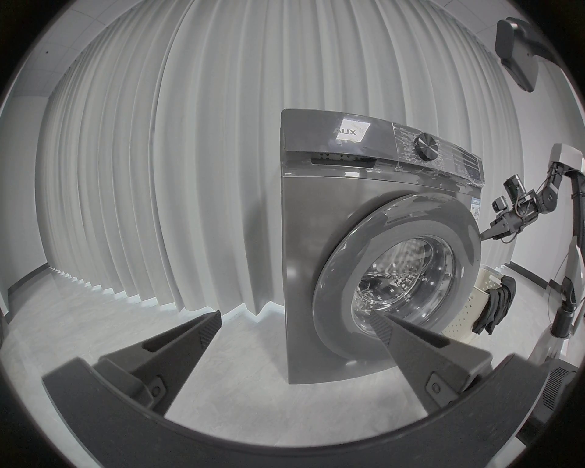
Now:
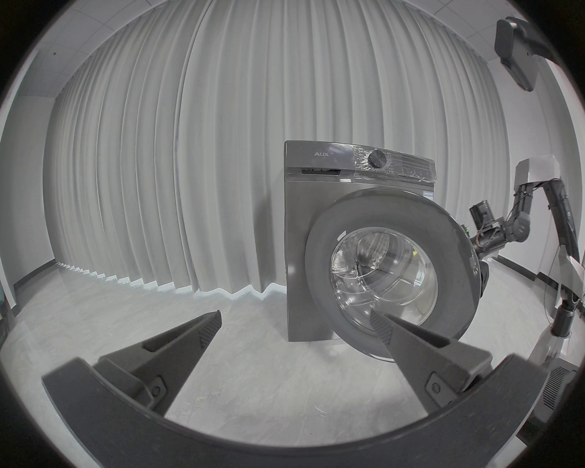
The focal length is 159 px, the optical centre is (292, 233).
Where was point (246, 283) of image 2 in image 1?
[239, 302]
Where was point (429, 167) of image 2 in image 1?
[477, 164]
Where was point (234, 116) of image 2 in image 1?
[220, 98]
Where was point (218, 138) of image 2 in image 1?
[199, 126]
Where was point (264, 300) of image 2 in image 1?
[260, 323]
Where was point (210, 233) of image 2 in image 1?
[192, 244]
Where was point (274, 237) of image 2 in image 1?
[271, 249]
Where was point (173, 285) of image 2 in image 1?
[156, 300]
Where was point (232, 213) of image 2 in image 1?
[217, 220]
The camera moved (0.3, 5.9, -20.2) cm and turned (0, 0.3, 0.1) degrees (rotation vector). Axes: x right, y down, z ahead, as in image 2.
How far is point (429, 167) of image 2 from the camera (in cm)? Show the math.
In image 1: (477, 164)
Lens distortion: too large to triangulate
Depth ~ 46.5 cm
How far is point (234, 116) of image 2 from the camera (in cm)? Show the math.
In image 1: (220, 98)
Lens distortion: too large to triangulate
Depth ~ 73.7 cm
